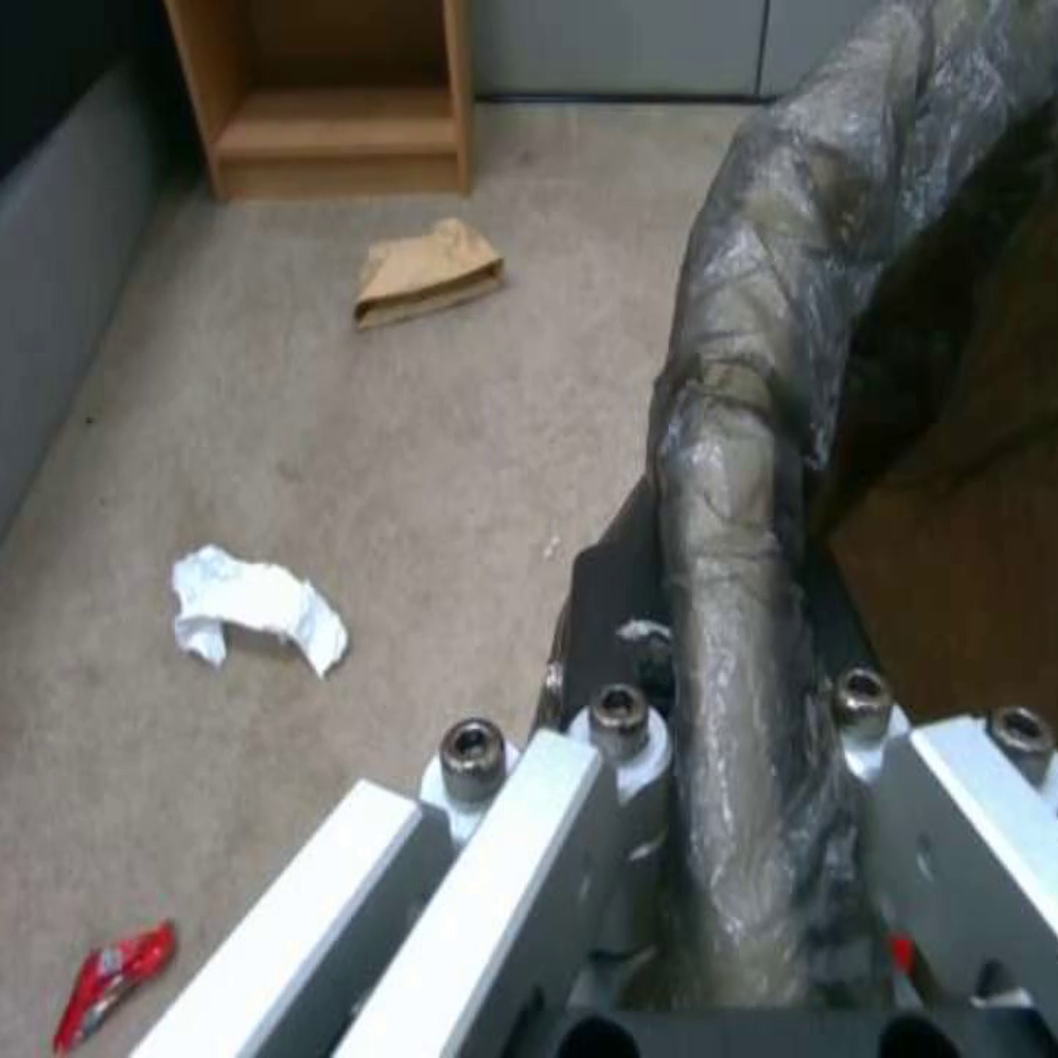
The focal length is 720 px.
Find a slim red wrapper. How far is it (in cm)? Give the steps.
Position in the image: (113, 979)
Edge pixels: (86, 957), (122, 998)
Size in the image = √((122 - 86)² + (998 - 957)²) = 55 px
True size ≈ 3.5 cm
Distance = focal length × true size / size in the image = 720 × 3.5 / 55 = 45.8 cm
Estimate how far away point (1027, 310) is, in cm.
17.2
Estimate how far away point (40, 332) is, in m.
0.74
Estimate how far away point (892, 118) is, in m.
0.13
